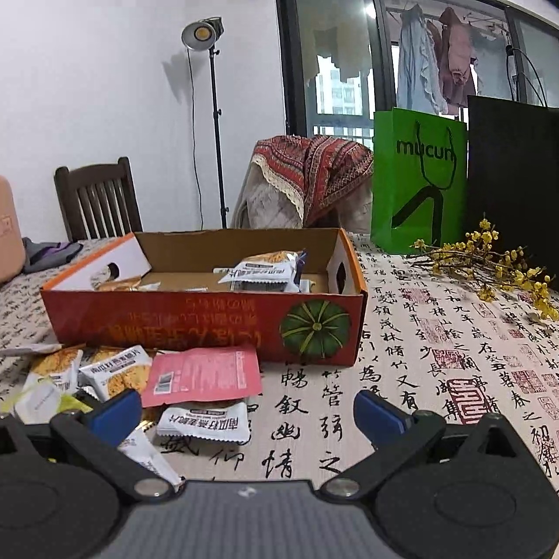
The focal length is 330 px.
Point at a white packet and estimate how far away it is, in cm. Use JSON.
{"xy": [204, 421], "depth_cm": 21.2}
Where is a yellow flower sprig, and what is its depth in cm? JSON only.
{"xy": [488, 262], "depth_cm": 39.3}
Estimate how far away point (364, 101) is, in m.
2.02
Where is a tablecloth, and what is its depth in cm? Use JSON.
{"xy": [423, 371], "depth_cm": 26.1}
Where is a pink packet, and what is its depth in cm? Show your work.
Position in the image: (204, 376)
Edges: (147, 380), (259, 370)
Apparent size = sqrt((259 - 147)**2 + (380 - 370)**2) = 112 px
Physical size ~ 8.9 cm
Depth = focal length * physical size / apparent size = 330 * 8.9 / 112 = 26.2 cm
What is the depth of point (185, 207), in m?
1.86
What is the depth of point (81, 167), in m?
0.94
